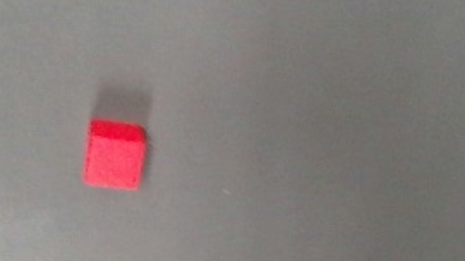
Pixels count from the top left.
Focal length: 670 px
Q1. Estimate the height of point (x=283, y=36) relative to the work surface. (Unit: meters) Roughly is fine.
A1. 0.00

